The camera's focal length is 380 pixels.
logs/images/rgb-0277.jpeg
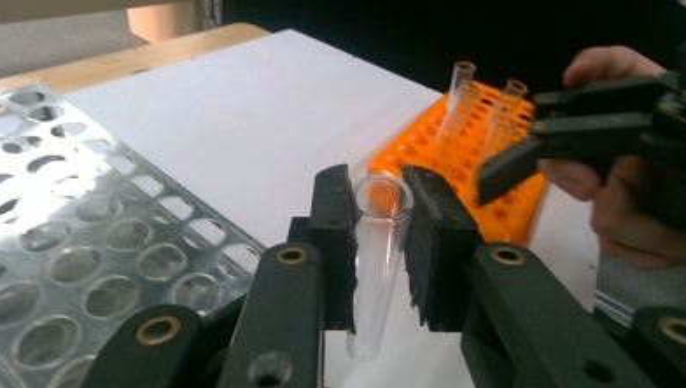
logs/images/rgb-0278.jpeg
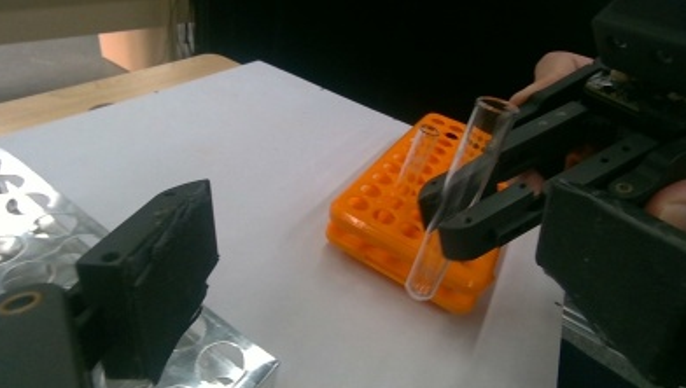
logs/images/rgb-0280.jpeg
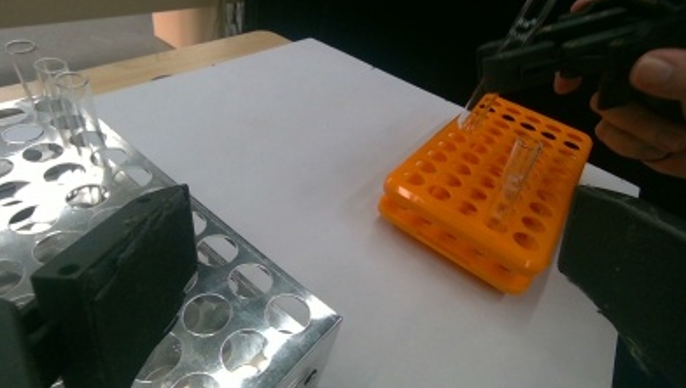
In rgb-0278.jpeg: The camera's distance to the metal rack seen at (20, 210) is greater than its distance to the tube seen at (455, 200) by 3.7 cm.
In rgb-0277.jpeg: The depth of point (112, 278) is 15.3 cm.
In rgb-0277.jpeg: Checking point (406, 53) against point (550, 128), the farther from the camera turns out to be point (406, 53).
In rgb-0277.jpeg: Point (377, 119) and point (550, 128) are 27.0 cm apart.
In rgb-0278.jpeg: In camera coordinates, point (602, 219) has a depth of 8.2 cm.
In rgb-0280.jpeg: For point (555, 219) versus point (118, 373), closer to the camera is point (118, 373).
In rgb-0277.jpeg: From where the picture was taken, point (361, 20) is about 120.8 cm away.
